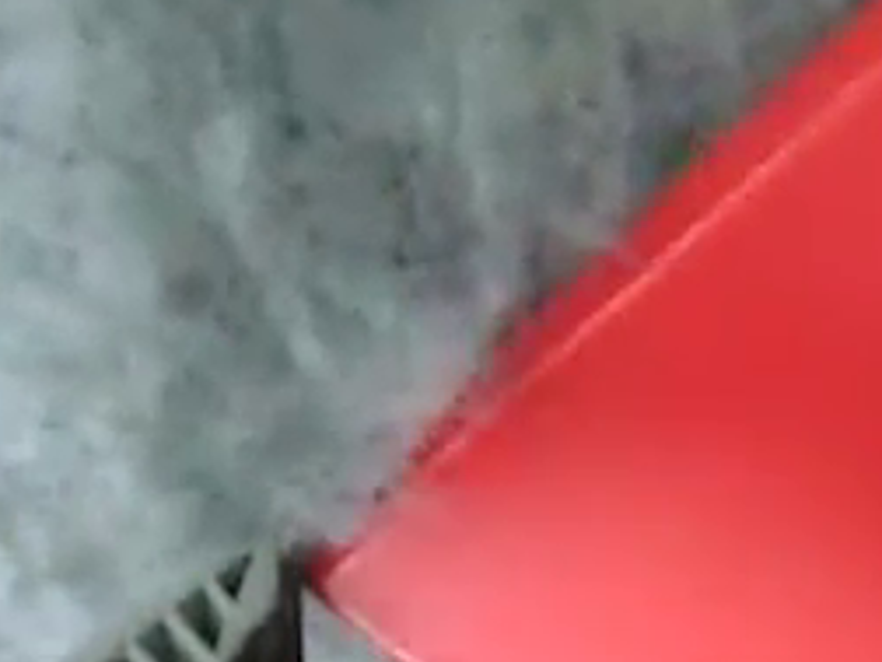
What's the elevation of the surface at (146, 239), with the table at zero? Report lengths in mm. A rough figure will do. About 0 mm.
